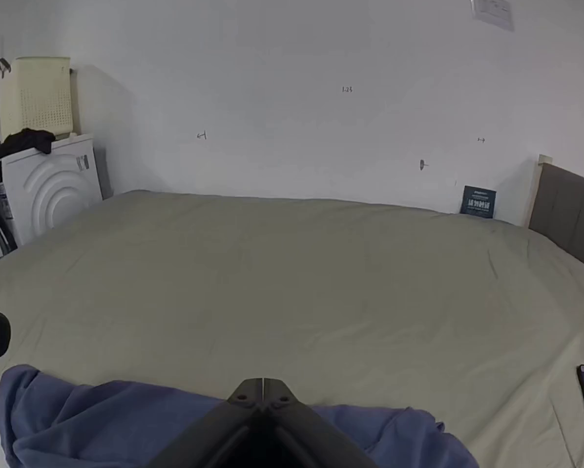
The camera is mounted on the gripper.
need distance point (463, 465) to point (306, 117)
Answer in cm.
Close to 116.8 cm.
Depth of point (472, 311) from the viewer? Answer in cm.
The depth is 47.2 cm.
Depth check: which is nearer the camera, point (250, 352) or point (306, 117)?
Point (250, 352).
